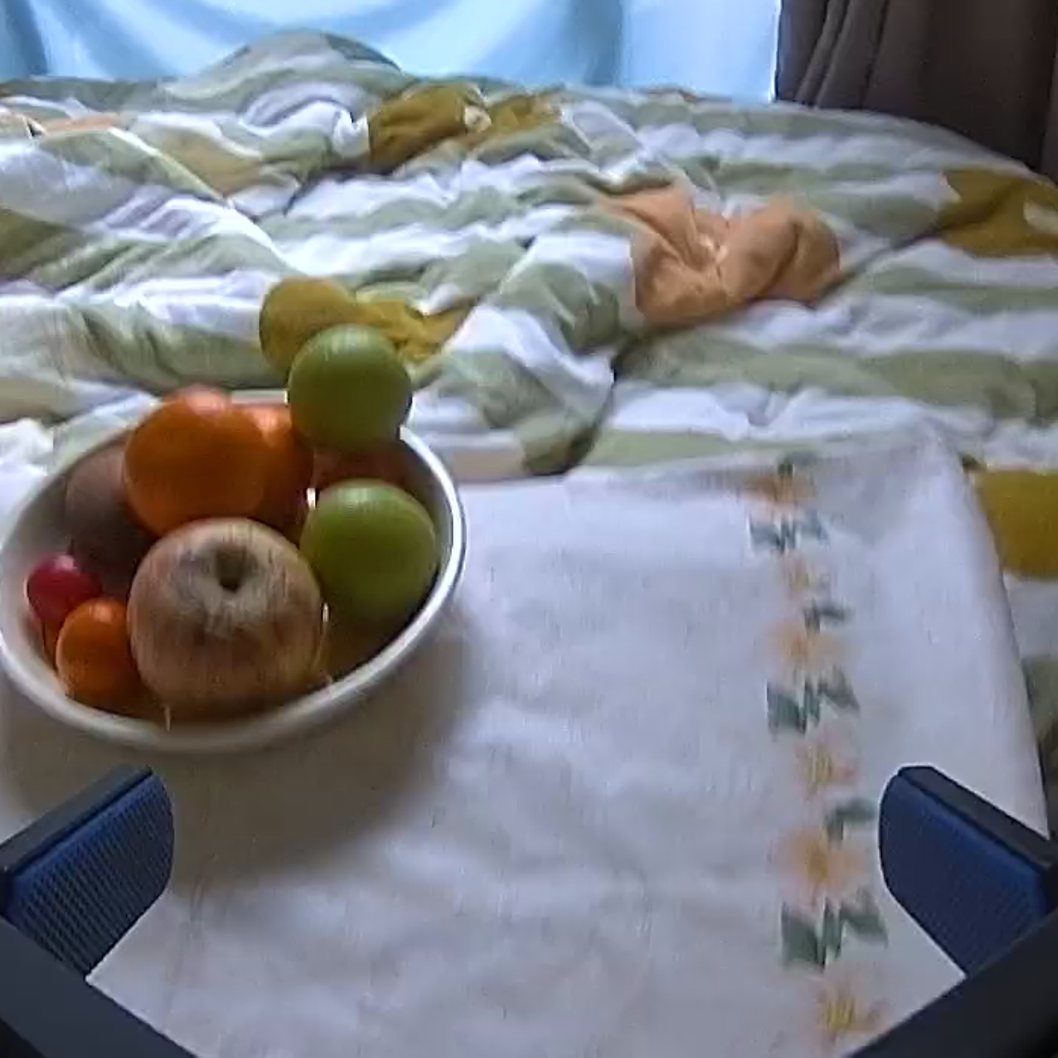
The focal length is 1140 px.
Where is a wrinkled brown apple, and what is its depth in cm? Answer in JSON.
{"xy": [228, 608], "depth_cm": 37.1}
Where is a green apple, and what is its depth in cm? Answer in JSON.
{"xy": [370, 546], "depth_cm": 41.3}
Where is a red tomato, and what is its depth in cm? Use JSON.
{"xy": [59, 581], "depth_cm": 42.5}
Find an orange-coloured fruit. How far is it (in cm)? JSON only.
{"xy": [202, 458], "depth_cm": 40.9}
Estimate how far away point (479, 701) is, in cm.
41.8
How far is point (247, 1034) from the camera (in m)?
0.316
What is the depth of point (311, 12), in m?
1.520
